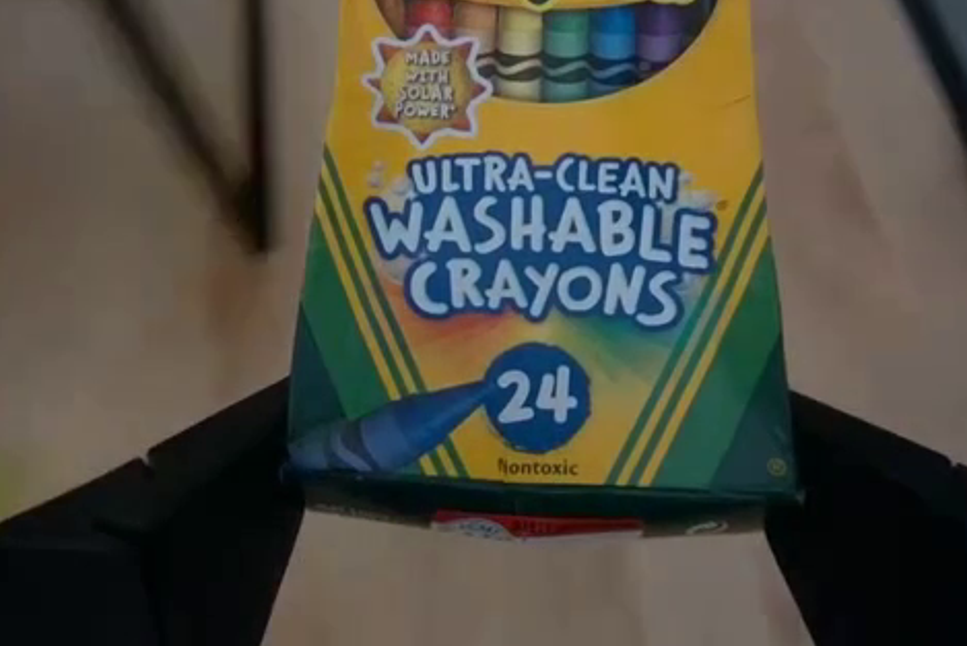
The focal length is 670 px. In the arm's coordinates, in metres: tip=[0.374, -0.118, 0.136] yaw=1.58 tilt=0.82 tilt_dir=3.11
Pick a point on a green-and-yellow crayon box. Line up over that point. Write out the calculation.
Green-and-yellow crayon box: pixel (530, 211)
Spot straight below the gripper: (536, 415)
Offset right in the image ~ -0.003 m
Offset up in the image ~ 0.023 m
Image right, in the arm's axes = (cos(yaw), sin(yaw)) = (cos(1.58), sin(1.58)) = (-0.009, 1.000)
Image up, in the arm's axes = (-sin(yaw), cos(yaw)) = (-1.000, -0.009)
Move = offset right * image right + offset up * image up = -0.003 * (-0.009, 1.000) + 0.023 * (-1.000, -0.009) = (-0.023, -0.003) m
Target = tip + move = (0.374, -0.118) + (-0.023, -0.003) = (0.351, -0.121) m
Distance to move = sqrt((-0.023)**2 + (-0.003)**2) = 0.023 m
Lined up before the move (within 0.02 m)? 0.023 >= 0.02, so no
